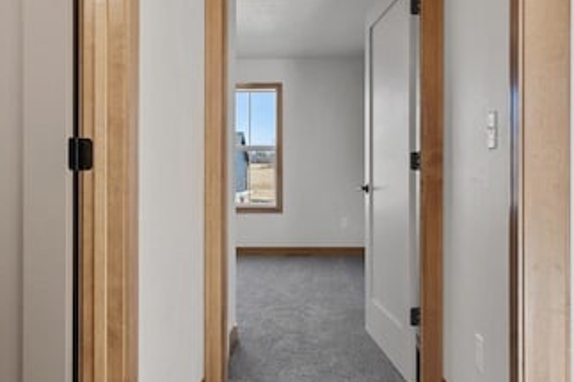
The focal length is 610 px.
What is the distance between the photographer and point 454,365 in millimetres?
2451

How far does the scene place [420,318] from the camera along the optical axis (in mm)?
2723

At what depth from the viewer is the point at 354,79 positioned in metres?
7.32

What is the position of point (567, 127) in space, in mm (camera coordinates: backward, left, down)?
(-1536, -726, -166)

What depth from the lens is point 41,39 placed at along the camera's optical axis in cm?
155

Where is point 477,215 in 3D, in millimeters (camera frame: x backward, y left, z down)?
(-2050, -650, 84)

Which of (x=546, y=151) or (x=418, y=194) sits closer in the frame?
(x=546, y=151)

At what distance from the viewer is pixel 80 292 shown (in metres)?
1.60

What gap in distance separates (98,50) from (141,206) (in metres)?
0.45

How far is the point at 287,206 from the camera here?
24.6 feet

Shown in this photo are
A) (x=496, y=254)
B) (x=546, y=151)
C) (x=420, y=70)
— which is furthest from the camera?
(x=420, y=70)

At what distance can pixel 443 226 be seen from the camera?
2609 mm

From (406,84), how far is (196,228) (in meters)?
1.19

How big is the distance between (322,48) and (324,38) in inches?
21.4

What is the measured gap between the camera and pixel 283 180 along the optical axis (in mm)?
7503

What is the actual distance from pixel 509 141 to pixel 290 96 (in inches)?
231

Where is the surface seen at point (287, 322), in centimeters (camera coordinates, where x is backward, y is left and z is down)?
(-409, -1, 87)

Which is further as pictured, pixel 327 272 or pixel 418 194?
pixel 327 272

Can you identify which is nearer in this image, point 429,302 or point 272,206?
point 429,302

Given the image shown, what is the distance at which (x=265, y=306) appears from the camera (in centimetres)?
462

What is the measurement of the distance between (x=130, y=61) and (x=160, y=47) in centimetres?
37

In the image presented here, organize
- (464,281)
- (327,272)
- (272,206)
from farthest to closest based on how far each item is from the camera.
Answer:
(272,206) → (327,272) → (464,281)

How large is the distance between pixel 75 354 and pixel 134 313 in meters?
0.17
